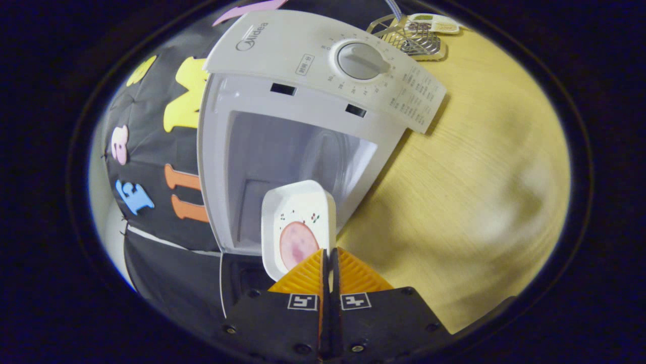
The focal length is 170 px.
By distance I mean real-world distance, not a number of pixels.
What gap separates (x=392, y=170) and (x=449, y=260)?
0.481ft

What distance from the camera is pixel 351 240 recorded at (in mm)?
289

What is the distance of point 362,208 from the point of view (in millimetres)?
264

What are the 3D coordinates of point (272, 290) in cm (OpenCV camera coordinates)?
(-3.0, 6.9, 7.2)

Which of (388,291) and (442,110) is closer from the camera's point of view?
(388,291)

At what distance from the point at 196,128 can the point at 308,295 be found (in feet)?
1.849

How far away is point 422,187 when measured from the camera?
157mm

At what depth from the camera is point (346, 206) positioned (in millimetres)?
249

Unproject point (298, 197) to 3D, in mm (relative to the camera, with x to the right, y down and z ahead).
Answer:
(-34, 17, 207)

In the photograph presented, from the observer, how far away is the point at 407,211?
0.178 metres

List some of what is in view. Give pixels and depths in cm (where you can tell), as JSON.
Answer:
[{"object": "white plate", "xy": [298, 212], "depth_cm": 20.1}, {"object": "table", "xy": [480, 177]}, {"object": "wire rack", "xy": [412, 38]}]

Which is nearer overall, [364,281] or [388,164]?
[364,281]

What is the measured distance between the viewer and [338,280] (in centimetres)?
8.5

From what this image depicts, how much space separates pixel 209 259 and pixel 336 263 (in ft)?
2.924

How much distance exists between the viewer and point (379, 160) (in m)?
0.193

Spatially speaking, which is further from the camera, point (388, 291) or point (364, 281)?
point (364, 281)

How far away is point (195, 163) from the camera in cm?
42.1

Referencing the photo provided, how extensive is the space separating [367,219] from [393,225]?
0.190ft
